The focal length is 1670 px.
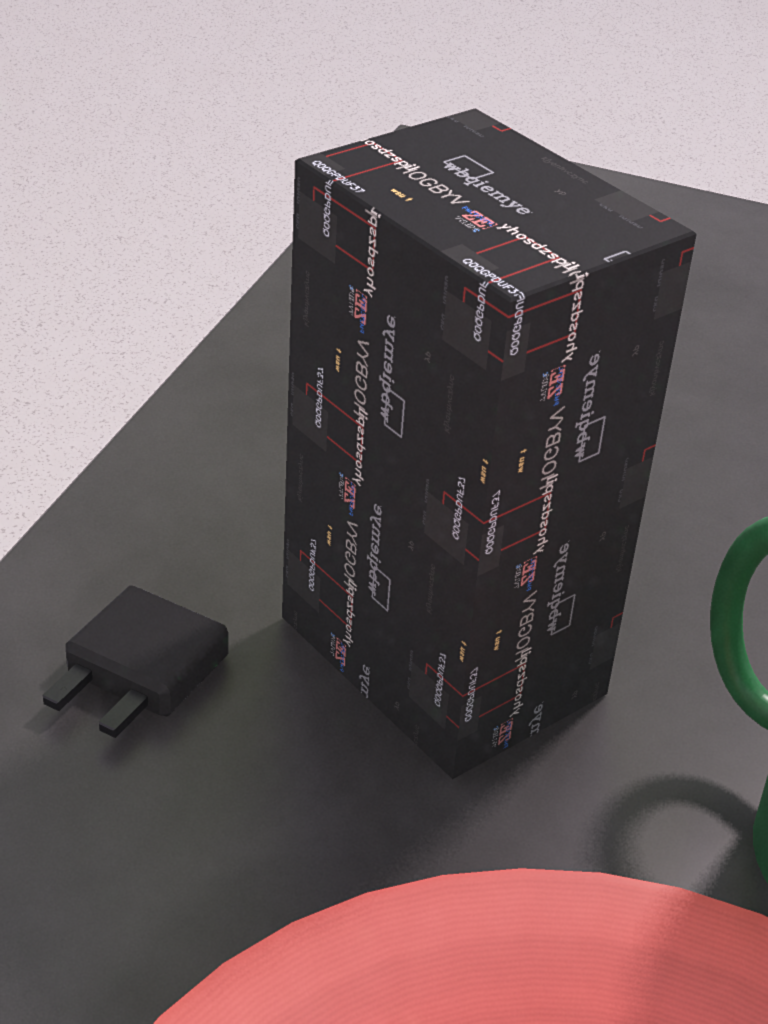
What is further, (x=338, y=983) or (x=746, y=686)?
(x=746, y=686)

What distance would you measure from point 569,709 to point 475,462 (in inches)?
5.00

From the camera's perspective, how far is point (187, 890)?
19.04 inches

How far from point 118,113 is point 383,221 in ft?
8.048

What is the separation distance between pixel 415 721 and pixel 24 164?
2255 mm

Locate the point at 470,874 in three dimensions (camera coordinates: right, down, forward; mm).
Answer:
(24, 102, 470)

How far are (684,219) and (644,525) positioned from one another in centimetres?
25.7

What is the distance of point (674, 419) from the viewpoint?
0.692 m

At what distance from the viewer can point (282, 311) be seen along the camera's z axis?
0.742 metres

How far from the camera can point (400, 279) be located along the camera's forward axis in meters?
0.452

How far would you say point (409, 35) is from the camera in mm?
3132

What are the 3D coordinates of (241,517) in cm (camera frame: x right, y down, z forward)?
(-5.3, 0.2, 62.3)

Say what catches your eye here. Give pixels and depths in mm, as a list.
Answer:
- box (471, 424): 449 mm

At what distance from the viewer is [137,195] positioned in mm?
2562

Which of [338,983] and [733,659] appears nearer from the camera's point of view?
[338,983]

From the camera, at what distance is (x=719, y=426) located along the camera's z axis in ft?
2.264

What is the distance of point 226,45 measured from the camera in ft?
9.984

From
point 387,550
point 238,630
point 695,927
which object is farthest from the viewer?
point 238,630
